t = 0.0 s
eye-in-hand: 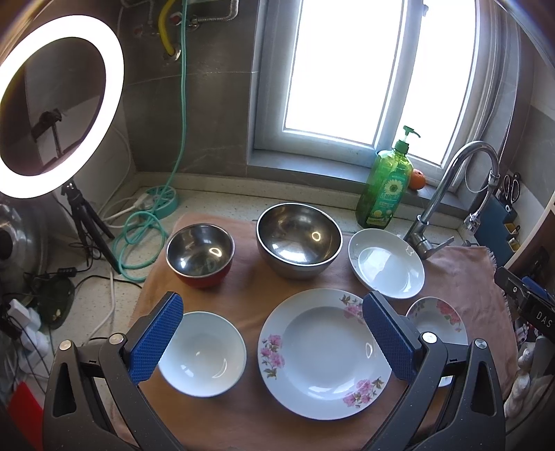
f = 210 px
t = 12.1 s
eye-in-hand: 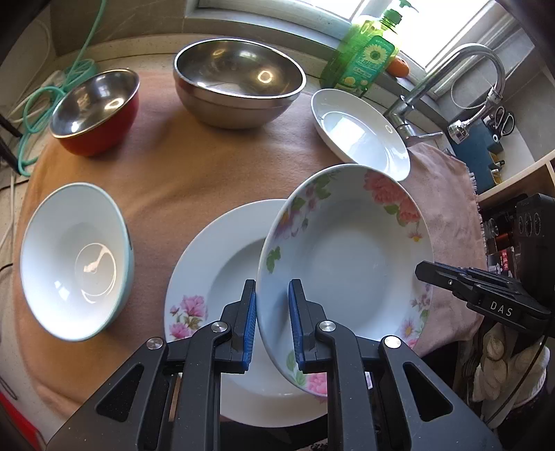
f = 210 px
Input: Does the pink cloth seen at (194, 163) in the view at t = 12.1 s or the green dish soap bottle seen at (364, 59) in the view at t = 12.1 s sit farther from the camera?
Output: The green dish soap bottle.
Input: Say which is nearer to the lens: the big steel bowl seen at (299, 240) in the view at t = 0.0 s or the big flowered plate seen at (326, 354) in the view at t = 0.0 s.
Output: The big flowered plate.
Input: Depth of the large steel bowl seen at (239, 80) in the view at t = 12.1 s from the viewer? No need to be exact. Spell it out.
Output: Two hundred eleven millimetres.
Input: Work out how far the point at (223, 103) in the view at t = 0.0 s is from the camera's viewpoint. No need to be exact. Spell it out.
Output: Four hundred sixteen millimetres.
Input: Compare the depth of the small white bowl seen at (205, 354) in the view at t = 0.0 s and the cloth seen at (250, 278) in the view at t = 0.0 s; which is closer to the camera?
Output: The small white bowl.
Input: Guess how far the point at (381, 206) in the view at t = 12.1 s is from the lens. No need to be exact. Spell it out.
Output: One hundred sixty-six millimetres.
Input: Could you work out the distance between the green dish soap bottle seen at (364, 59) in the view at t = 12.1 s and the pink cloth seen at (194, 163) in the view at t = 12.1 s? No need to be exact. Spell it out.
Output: Three hundred forty-seven millimetres.
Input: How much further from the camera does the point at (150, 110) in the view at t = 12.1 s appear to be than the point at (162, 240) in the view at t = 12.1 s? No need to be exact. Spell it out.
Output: Thirty-one millimetres.
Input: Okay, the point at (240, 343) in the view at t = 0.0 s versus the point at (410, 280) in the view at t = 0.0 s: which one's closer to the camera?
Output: The point at (240, 343) in the view at t = 0.0 s.
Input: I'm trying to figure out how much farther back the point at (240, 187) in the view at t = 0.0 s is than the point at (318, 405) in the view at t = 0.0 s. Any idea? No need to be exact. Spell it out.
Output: Three hundred sixty-three millimetres.
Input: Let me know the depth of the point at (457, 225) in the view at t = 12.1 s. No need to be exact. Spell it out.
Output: Three hundred forty-one millimetres.
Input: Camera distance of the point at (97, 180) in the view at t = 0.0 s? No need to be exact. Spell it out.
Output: Three hundred eighty-five millimetres.
